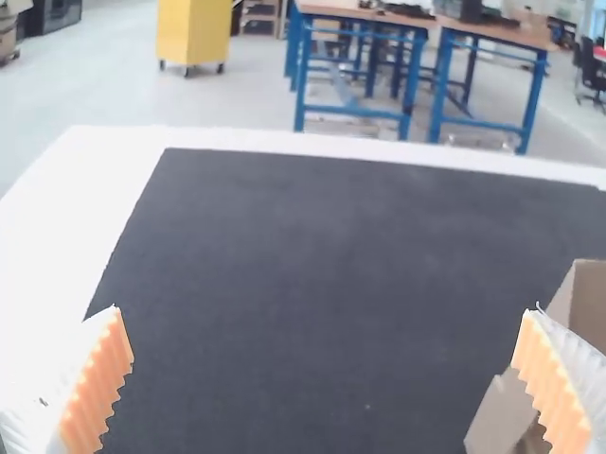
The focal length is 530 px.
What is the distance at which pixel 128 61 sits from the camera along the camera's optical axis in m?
4.768

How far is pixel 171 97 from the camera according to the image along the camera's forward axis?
12.234 ft

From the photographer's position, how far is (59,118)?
10.394 feet

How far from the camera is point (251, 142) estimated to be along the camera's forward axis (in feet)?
3.273

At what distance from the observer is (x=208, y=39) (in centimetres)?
425.6

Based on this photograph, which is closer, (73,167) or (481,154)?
(73,167)

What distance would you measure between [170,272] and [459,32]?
277.4 cm

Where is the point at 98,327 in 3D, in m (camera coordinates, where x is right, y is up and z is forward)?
(-0.055, -0.022, 0.115)

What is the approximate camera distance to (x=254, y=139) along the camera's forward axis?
3.322ft

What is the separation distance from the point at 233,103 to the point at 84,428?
3.834m

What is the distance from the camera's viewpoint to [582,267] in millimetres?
294

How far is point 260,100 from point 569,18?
509.4cm

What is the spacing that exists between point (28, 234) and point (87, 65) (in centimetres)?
474.9

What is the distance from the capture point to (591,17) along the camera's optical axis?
588.0 cm

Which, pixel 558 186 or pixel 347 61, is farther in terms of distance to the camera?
pixel 347 61

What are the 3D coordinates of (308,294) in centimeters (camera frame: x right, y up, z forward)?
(-2.1, -6.6, 59.3)

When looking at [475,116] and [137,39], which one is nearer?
[475,116]
